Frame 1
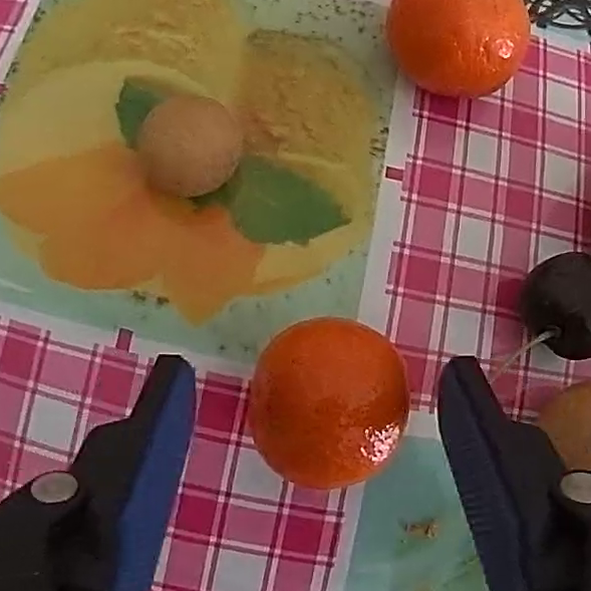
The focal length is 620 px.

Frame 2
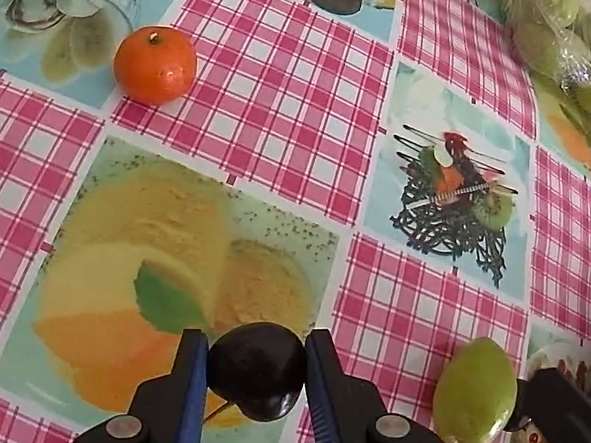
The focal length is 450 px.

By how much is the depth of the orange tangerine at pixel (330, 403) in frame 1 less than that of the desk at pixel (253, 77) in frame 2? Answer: 10.4 cm
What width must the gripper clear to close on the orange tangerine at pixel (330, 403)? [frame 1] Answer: 3.3 cm
